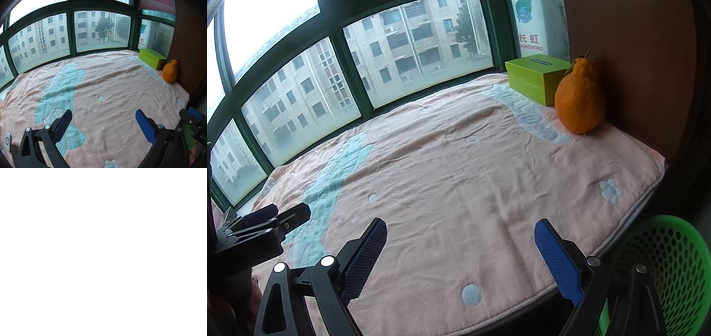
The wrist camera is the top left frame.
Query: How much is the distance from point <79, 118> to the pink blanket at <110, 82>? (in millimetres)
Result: 207 millimetres
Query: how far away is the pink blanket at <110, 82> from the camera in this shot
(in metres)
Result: 0.363 metres
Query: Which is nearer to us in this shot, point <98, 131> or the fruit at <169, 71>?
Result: point <98, 131>
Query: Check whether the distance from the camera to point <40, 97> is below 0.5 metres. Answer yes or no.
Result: yes
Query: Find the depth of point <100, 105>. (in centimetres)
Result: 27.4 centimetres
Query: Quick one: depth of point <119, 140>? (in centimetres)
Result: 18.5 centimetres
